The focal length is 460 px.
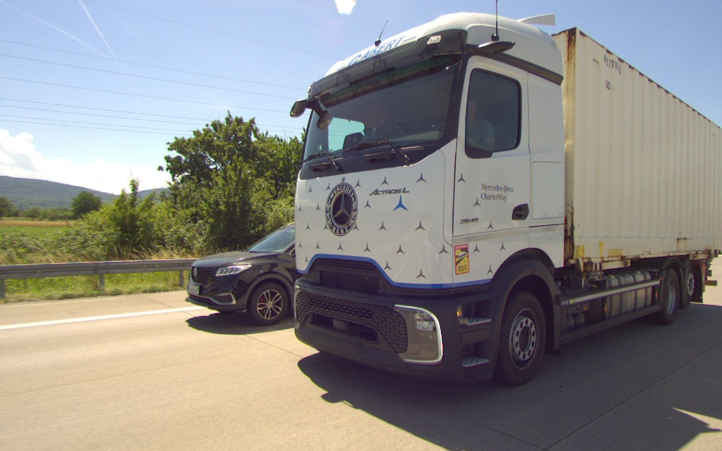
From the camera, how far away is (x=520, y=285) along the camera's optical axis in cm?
580

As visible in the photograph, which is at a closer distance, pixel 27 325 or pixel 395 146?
pixel 395 146

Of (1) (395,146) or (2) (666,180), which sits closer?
(1) (395,146)

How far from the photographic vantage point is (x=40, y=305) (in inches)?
365

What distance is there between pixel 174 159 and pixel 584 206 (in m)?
29.2

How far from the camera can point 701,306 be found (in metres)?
9.39

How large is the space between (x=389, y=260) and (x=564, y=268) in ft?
10.0

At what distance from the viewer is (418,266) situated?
4.41m

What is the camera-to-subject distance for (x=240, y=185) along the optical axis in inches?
893

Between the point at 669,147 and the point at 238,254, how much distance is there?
7.41 m

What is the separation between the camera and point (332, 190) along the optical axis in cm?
560

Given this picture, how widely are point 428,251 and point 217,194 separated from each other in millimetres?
20983

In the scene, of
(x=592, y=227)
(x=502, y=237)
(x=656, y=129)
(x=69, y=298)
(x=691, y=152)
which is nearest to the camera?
(x=502, y=237)

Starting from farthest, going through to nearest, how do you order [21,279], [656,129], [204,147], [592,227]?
1. [204,147]
2. [21,279]
3. [656,129]
4. [592,227]

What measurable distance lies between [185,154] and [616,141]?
96.1 feet

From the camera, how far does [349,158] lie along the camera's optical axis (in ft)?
18.2

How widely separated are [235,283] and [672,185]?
7.44 metres

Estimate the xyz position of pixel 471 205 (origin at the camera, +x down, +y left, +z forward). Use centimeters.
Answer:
(-18, -101, 418)

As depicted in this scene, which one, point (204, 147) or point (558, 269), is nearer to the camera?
point (558, 269)

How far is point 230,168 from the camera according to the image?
23.6m

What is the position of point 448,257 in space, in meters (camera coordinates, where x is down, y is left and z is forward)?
(0.29, -0.80, 4.20)

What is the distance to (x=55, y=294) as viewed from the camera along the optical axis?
10357 mm

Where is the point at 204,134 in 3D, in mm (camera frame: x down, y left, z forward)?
(-5361, 9623, 28203)
